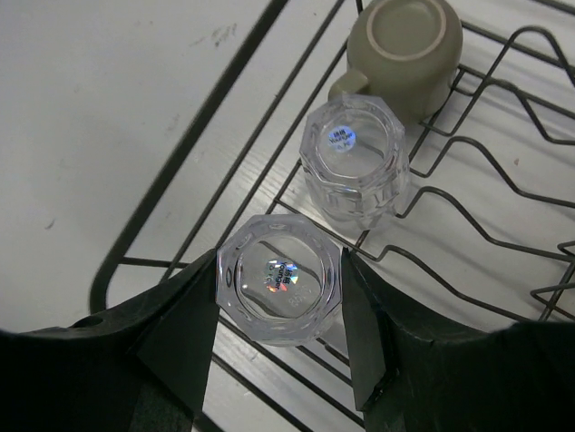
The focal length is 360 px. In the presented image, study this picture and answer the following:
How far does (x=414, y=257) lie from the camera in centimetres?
23.5

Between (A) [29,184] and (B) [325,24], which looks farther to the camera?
(A) [29,184]

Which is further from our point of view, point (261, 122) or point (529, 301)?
point (261, 122)

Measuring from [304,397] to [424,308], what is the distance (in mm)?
182

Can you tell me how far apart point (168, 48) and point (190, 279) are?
26.9 centimetres

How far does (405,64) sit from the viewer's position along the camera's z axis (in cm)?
18.0

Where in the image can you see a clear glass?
(278, 271)

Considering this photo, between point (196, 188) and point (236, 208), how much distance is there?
0.038 metres

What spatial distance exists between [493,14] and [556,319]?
0.696 ft

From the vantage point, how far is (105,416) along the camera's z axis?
65 millimetres

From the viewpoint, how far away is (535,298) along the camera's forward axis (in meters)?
0.216

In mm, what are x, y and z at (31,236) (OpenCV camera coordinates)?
(-220, 18, 307)

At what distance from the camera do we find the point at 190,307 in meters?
0.104

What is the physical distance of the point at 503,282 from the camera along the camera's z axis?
22.2 centimetres

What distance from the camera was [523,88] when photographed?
0.238 metres

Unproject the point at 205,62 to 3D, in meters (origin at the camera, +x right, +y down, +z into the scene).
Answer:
(-0.068, -0.128, 0.297)

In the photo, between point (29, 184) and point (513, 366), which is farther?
point (29, 184)

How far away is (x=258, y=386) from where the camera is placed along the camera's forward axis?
0.245m
